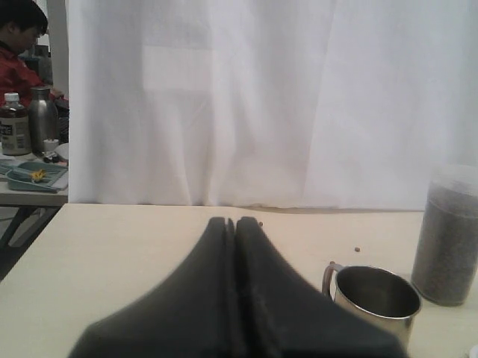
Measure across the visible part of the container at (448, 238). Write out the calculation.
Actual size: about 16.4 cm
Edges: (437, 304), (462, 182)
Apparent size = sqrt((462 - 437)^2 + (304 - 182)^2) = 125 px
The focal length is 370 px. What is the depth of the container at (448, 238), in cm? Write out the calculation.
Depth = focal length * actual size / apparent size = 370 * 16.4 / 125 = 48.5 cm
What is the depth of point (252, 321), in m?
0.06
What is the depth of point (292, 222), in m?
0.67
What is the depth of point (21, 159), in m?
0.87
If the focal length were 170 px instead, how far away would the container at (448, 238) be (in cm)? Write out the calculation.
Depth = focal length * actual size / apparent size = 170 * 16.4 / 125 = 22.3 cm
